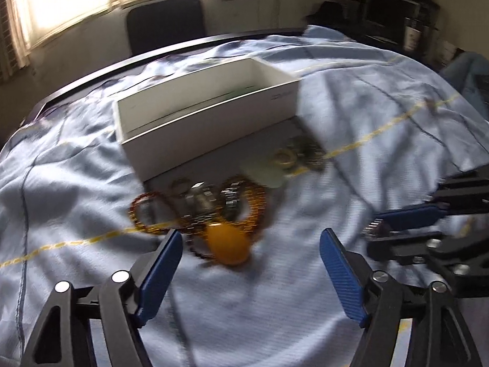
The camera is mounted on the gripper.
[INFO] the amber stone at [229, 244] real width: 2.8 cm
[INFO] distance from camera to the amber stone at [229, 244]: 13.6 cm
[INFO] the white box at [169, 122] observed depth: 16.4 cm
